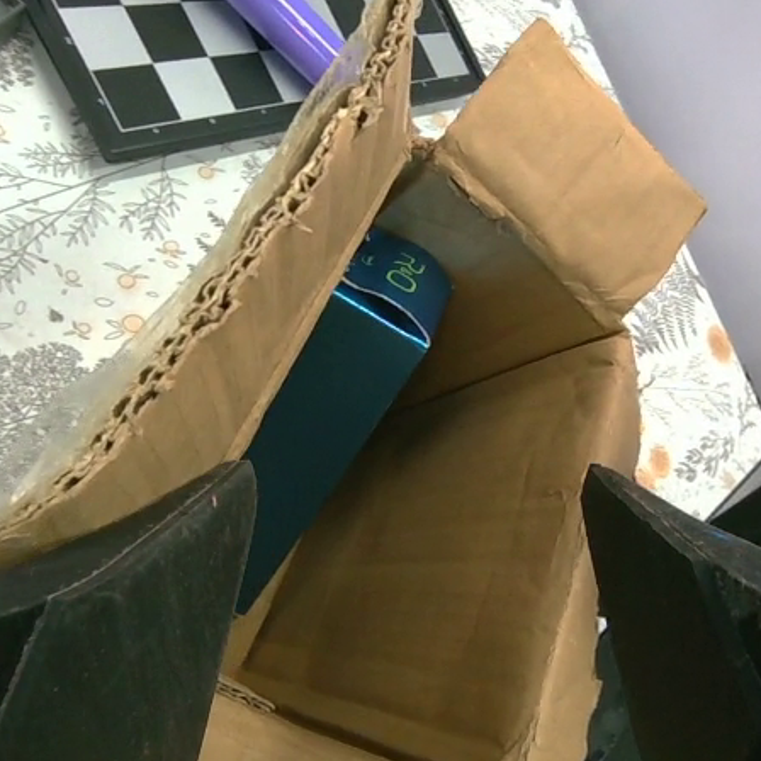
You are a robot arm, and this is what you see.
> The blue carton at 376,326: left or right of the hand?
I'm going with left.
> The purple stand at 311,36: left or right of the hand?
I'm going with left.
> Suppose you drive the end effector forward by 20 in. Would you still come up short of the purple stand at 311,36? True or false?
False
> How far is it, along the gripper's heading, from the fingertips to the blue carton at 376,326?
Close to 0.077 m.
